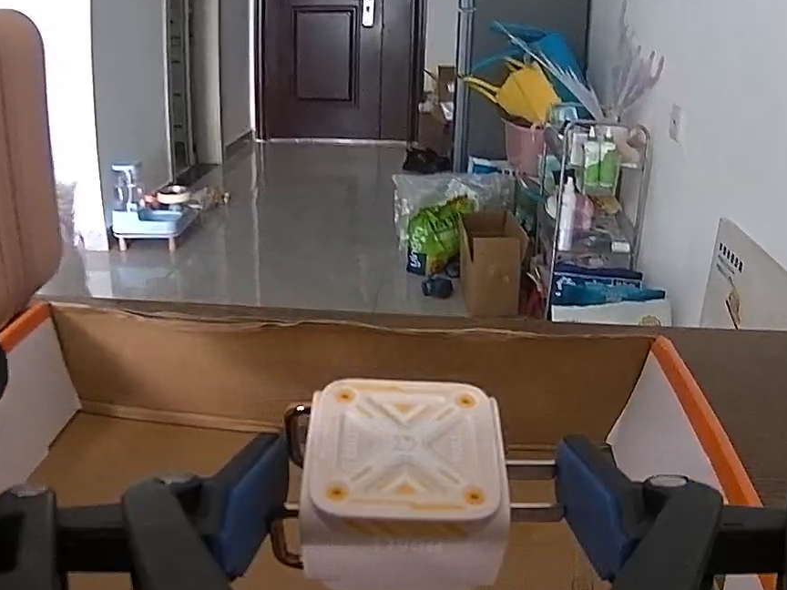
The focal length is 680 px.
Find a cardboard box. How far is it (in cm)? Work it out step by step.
Pixel: (494, 240)
Opposite edges: (461, 264), (521, 264)
Size in the image = 521 - 461 = 60 px
Physical size ≈ 19.5 cm
Distance from the camera = focal length · physical size / size in the image = 680 · 19.5 / 60 = 221.0 cm
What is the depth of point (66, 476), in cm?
30.5
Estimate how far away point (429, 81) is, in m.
4.447
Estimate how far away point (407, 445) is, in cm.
12.9
